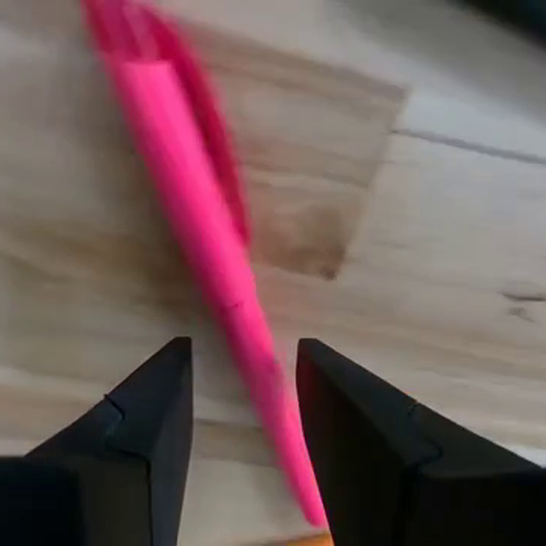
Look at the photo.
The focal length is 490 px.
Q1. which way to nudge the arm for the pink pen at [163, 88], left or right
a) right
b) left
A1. b

